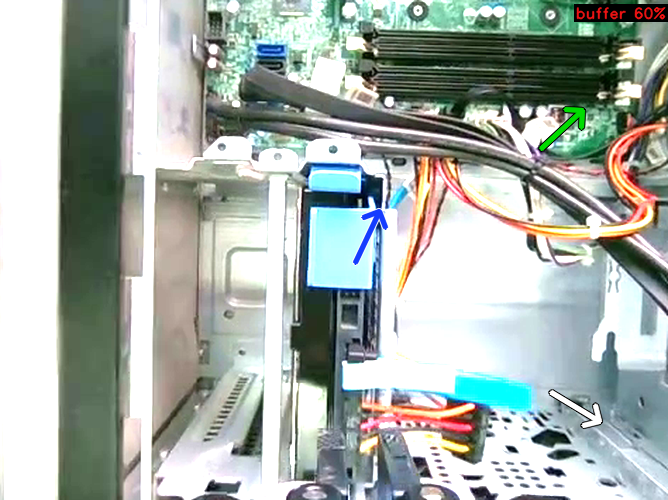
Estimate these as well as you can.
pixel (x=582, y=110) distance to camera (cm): 31.7
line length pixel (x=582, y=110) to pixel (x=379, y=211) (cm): 19.0
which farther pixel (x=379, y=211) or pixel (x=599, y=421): pixel (x=599, y=421)
